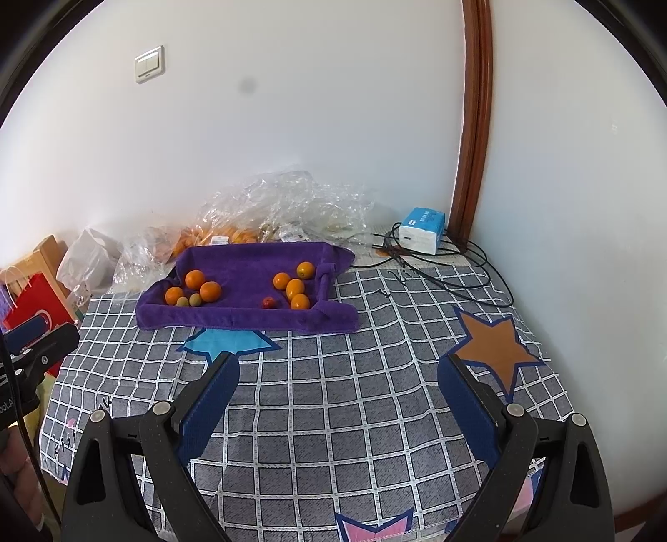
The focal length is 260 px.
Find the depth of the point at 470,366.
around 32.2 centimetres

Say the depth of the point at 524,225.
around 43.3 centimetres

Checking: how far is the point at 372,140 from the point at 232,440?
around 65.7 centimetres

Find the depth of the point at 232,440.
around 24.5 centimetres

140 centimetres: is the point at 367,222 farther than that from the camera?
no

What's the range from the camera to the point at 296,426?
around 26.6 centimetres

